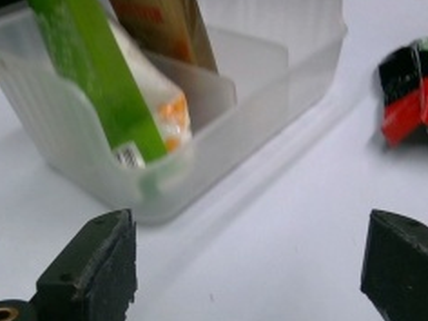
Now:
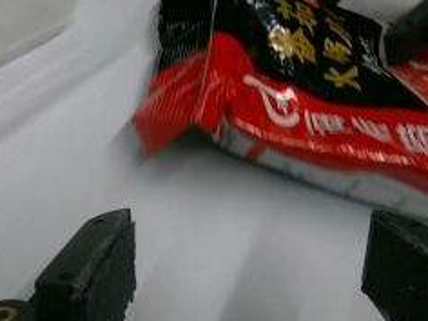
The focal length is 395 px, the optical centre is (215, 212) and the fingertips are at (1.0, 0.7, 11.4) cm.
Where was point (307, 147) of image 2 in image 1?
out of view
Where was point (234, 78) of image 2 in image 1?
out of view
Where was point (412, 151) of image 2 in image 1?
out of view
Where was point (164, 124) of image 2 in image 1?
[402, 127]
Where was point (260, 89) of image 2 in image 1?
out of view
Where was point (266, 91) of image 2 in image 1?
out of view
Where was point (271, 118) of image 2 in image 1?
out of view
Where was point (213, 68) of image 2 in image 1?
[427, 94]
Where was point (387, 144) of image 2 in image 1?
out of view
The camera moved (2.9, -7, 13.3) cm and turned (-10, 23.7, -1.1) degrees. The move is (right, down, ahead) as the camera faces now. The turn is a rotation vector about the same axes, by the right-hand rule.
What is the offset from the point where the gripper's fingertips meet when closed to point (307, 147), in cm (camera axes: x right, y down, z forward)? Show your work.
In image 1: out of view, so can't triangulate
Depth by eye ≈ 13.6 cm
Right of the camera = (x - centre x) * depth / focal length = (307 - 215) * 13.6 / 395 = 3.2 cm
Down from the camera = (y - centre y) * depth / focal length = (147 - 212) * 13.6 / 395 = -2.2 cm
From the fingertips = (right, down, depth) - fingertips = (3.2, -2.2, 13.6) - (1.0, 0.7, 11.4) = (2.2, -2.9, 2.2) cm
Between the fingers? no
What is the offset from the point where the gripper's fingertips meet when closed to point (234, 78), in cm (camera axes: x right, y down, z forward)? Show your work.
In image 1: out of view, so can't triangulate
Depth by eye ≈ 13.4 cm
Right of the camera = (x - centre x) * depth / focal length = (234 - 215) * 13.4 / 395 = 0.6 cm
Down from the camera = (y - centre y) * depth / focal length = (78 - 212) * 13.4 / 395 = -4.5 cm
From the fingertips = (right, down, depth) - fingertips = (0.6, -4.5, 13.4) - (1.0, 0.7, 11.4) = (-0.4, -5.2, 2.0) cm
Between the fingers? no
